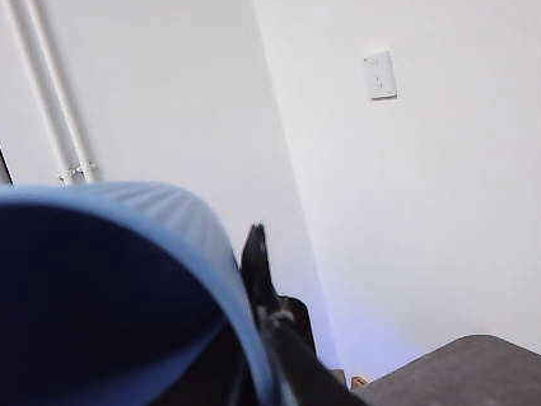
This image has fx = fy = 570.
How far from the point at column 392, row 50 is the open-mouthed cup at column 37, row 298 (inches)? Around 37.0 inches.
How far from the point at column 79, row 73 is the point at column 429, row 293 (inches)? Around 37.9 inches.
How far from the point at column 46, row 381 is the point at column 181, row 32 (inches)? Around 49.7 inches.
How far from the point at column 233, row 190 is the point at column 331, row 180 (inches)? Around 11.0 inches.
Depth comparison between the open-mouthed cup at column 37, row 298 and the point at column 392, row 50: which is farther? Looks like the point at column 392, row 50.
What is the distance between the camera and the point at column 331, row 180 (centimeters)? The camera is 129.9 centimeters from the point at column 331, row 180.
